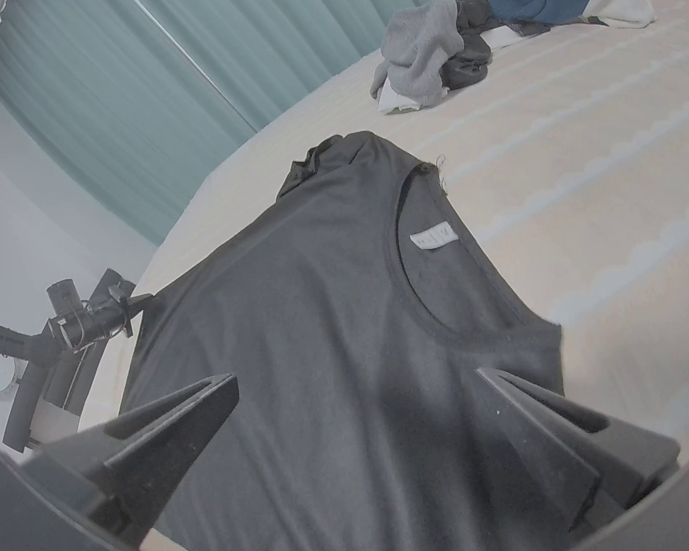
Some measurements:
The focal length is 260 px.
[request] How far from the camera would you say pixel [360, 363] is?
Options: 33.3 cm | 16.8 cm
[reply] 16.8 cm
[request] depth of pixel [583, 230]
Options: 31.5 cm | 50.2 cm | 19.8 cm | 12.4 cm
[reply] 12.4 cm
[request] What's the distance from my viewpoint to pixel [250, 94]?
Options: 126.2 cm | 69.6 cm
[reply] 126.2 cm
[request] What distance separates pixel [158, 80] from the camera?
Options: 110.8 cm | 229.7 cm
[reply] 110.8 cm
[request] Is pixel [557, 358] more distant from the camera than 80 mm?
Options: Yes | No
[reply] Yes
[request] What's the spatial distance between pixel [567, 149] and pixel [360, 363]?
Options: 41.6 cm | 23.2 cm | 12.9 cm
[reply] 23.2 cm
